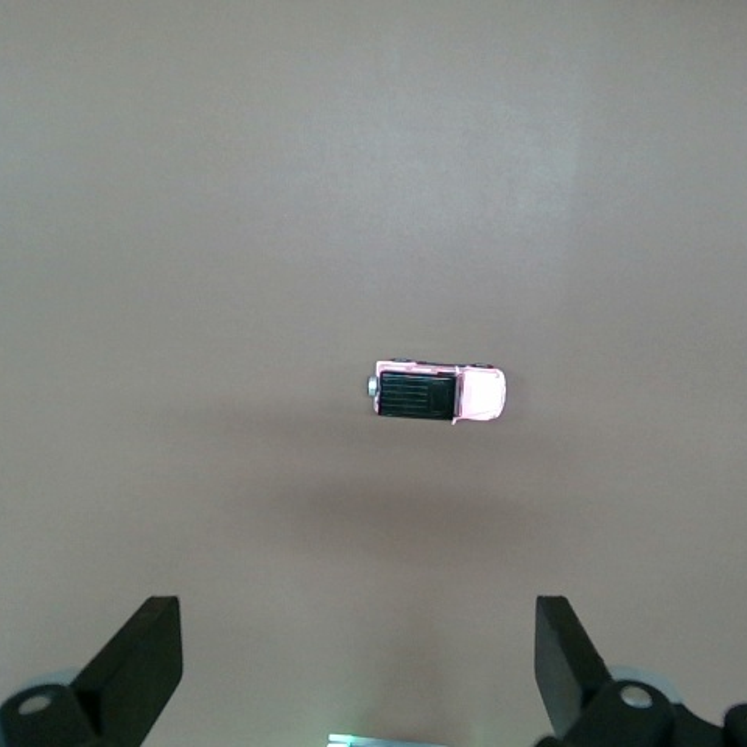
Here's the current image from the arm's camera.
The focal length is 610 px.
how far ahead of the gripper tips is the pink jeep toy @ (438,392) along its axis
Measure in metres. I'd say 0.410 metres.
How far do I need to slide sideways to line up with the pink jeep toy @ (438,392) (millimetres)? About 47 millimetres to the right.
